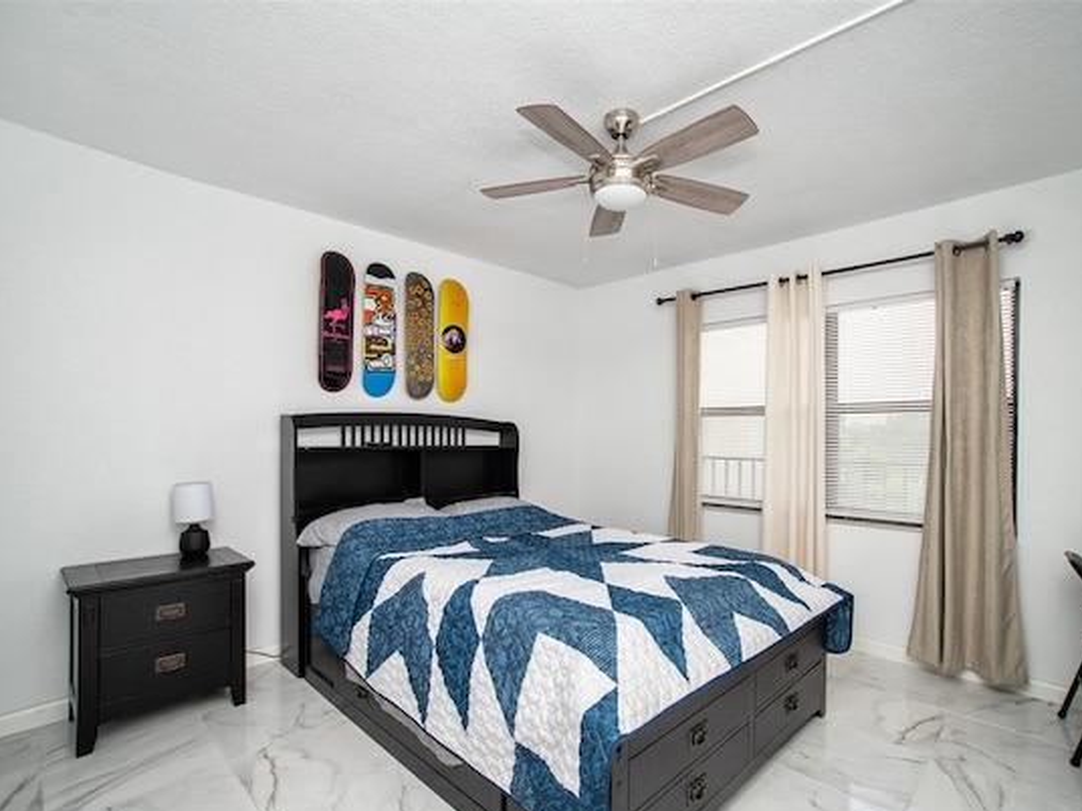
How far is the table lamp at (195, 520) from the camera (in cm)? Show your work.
Edge pixels: (192, 481), (192, 559)
Actual size: about 37.7 cm
Size in pixels = 559 - 481 = 78 px
Focal length: about 560 px
Distance = focal length * actual size / size in pixels = 560 * 37.7 / 78 = 270.7 cm
